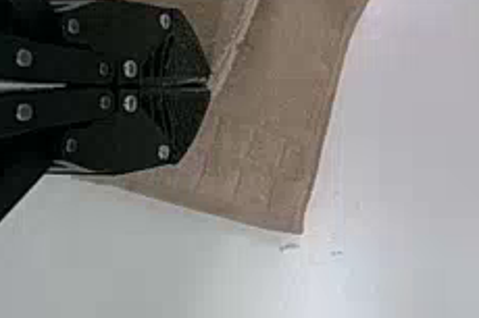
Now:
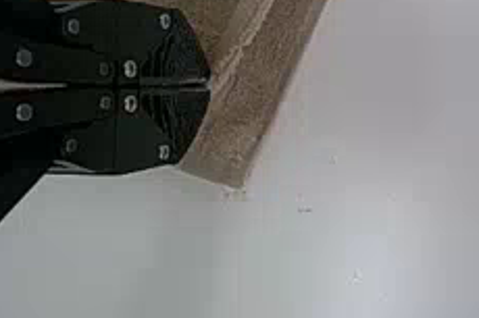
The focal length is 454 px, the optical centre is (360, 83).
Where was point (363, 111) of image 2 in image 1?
[372, 165]
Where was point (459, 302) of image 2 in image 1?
[451, 310]
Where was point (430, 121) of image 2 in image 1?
[419, 167]
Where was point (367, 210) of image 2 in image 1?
[381, 245]
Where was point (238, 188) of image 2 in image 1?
[290, 239]
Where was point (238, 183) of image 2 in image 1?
[291, 236]
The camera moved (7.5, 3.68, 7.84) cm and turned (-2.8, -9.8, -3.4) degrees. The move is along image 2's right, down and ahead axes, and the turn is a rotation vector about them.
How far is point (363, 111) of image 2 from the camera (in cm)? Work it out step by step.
In image 1: (372, 165)
Lens distortion: small
With the camera's turn undone = (372, 165) rotated by (2.8, 9.8, 3.4) degrees = (446, 146)
Parallax in x = 446 − 363 = 83 px
Pixels from centre = 446 − 360 = 86 px
Depth = (focal length × move right − pixels from centre × move ahead) ÷ parallax = (454 × 7.5 − 86 × 7.84) ÷ 83 = (3405 − 674.24) ÷ 83 = 2730.76 ÷ 83 = 32.9 cm
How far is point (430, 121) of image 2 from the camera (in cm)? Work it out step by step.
In image 1: (419, 167)
Lens distortion: small
With the camera's turn undone = (419, 167) rotated by (2.8, 9.8, 3.4) degrees = (495, 153)
Parallax in x = 495 − 430 = 65 px
Pixels from centre = 495 − 360 = 135 px
Depth = (focal length × move right − pixels from centre × move ahead) ÷ parallax = (454 × 7.5 − 135 × 7.84) ÷ 65 = (3405 − 1058.4) ÷ 65 = 2346.6 ÷ 65 = 36.1 cm
